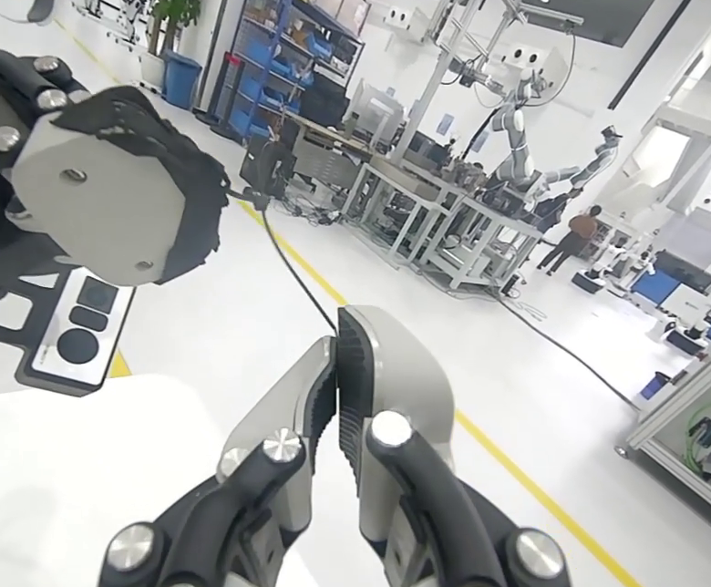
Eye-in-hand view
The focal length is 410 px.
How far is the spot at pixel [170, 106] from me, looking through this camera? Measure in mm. The depth is 5195 mm.
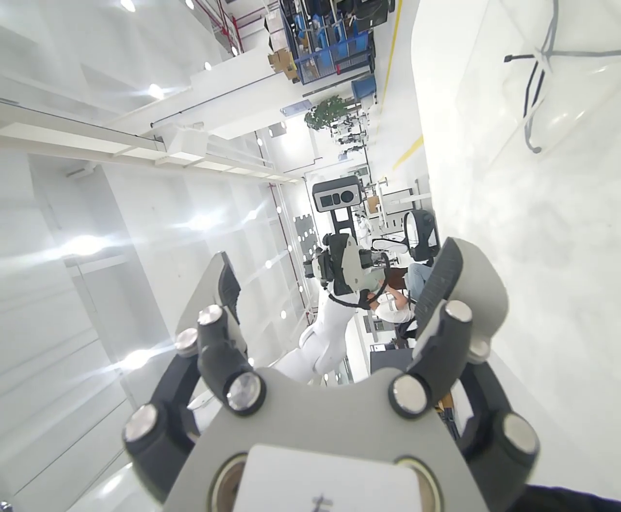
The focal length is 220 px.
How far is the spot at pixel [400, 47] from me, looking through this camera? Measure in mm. The depth is 2828 mm.
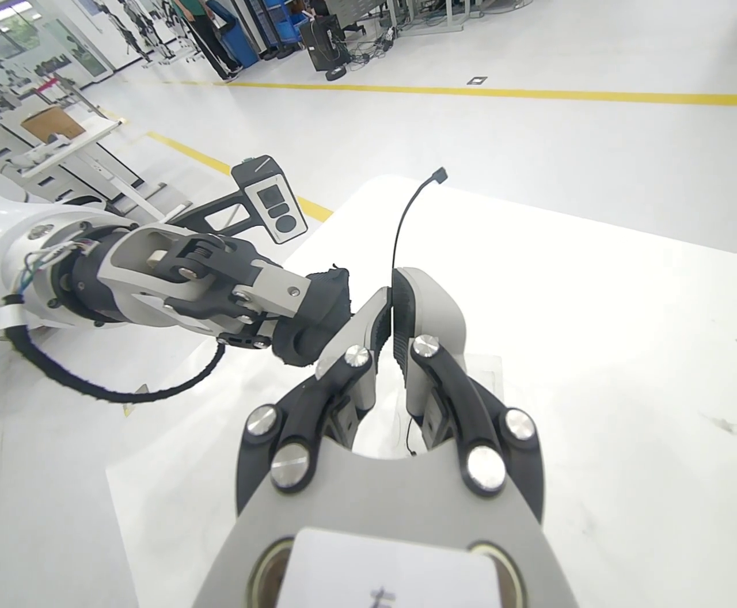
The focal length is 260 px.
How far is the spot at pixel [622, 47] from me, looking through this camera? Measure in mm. The depth is 1764 mm.
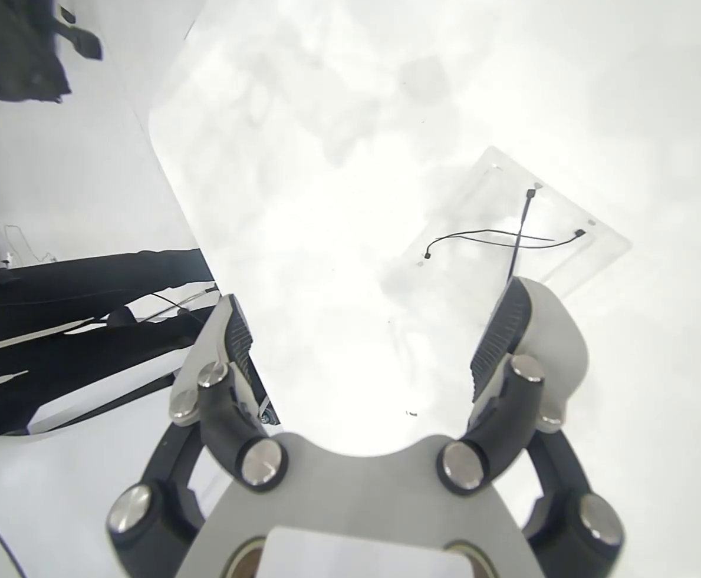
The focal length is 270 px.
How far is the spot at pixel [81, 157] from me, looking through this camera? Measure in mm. The depth is 1976 mm.
